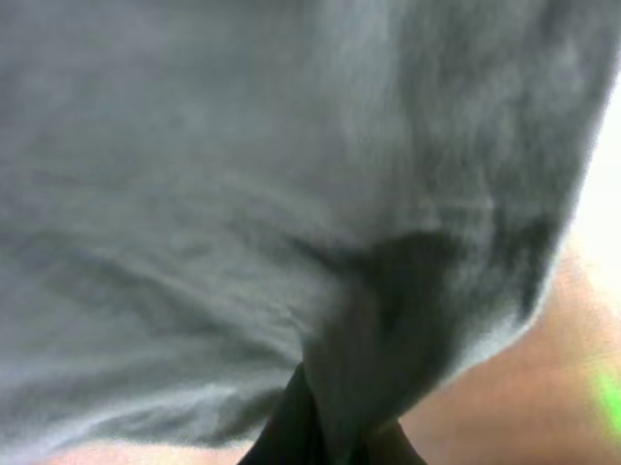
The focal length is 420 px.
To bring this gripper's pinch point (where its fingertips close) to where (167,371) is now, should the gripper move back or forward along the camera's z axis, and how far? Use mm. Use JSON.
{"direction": "forward", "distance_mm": 24}

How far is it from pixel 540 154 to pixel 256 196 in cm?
5.5

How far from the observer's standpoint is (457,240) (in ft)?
0.28

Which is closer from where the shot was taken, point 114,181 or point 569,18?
point 569,18

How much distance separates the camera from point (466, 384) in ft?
0.38

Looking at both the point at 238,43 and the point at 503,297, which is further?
the point at 503,297

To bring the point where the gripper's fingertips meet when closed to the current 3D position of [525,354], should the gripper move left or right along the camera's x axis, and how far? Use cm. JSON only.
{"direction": "right", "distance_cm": 5.2}

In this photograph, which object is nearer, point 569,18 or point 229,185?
point 569,18

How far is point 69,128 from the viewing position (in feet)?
0.28

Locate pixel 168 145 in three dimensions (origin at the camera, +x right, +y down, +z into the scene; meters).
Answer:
(-0.028, -0.017, 0.084)

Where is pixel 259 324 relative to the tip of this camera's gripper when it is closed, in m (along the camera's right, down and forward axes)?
(-0.017, -0.011, 0.012)

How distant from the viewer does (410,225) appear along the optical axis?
0.09 metres

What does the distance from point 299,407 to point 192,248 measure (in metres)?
0.04

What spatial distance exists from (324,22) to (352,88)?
12 mm

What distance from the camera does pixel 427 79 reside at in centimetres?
7.2

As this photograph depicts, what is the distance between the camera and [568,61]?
6.6cm

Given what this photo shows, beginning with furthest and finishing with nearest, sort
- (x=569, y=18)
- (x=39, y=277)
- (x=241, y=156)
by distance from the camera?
(x=39, y=277) → (x=241, y=156) → (x=569, y=18)

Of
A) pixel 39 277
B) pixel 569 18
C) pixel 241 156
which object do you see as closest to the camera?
pixel 569 18

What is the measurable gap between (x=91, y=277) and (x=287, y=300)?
0.05 metres

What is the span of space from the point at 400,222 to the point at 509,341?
4.7 cm

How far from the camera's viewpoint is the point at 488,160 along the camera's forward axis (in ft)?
0.25

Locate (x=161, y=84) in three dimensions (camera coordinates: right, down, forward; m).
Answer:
(-0.027, -0.027, 0.077)

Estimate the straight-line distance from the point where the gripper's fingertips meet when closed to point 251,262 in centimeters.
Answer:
3.3

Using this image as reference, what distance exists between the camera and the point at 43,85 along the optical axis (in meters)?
0.08

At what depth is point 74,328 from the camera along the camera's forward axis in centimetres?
11.4

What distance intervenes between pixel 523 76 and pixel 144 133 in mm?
70

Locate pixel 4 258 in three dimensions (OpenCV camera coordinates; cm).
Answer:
(-7.3, 0.6, 10.4)
